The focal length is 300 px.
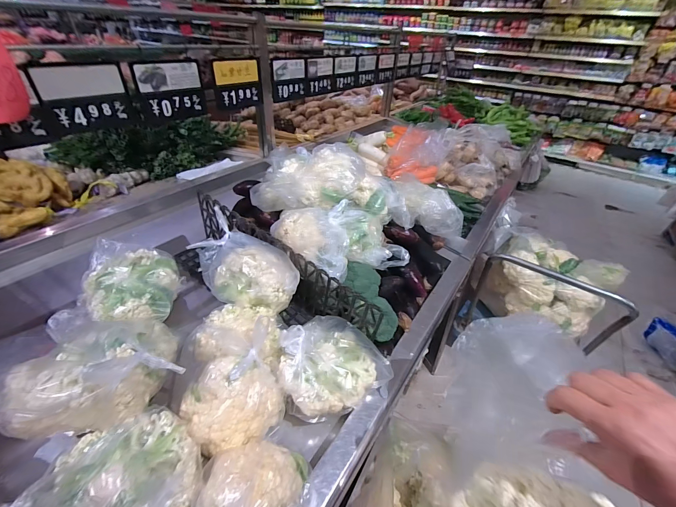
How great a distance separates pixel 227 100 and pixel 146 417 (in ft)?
3.341

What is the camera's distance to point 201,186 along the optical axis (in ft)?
3.692

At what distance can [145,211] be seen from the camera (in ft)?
3.233

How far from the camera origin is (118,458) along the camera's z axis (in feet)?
1.391

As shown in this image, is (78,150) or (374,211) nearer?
(374,211)

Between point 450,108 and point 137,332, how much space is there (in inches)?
94.37

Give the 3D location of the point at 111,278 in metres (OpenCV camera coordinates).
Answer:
(-0.498, 0.055, 0.659)

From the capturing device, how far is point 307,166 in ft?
2.712

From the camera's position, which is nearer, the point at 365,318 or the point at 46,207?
the point at 365,318

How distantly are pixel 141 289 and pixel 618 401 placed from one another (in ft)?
2.573

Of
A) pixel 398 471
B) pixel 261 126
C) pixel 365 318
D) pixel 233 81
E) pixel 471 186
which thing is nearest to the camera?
pixel 365 318

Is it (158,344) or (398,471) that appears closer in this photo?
(158,344)

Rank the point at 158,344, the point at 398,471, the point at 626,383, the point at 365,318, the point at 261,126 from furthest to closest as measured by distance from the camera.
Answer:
the point at 261,126
the point at 398,471
the point at 365,318
the point at 158,344
the point at 626,383

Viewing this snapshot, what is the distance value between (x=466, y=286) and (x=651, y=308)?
108.3cm

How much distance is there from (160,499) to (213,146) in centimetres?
142.3

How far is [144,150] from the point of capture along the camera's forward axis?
1281 mm

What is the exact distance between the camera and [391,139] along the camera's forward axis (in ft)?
5.112

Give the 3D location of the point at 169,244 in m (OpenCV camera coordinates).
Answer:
(-0.512, -0.026, 0.912)

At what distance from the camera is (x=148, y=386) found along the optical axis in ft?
1.698

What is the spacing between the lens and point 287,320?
802 mm

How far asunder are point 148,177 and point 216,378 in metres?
1.126

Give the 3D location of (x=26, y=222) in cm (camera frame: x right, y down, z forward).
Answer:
(-93.7, -9.3, 90.0)

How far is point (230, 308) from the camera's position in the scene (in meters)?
0.675
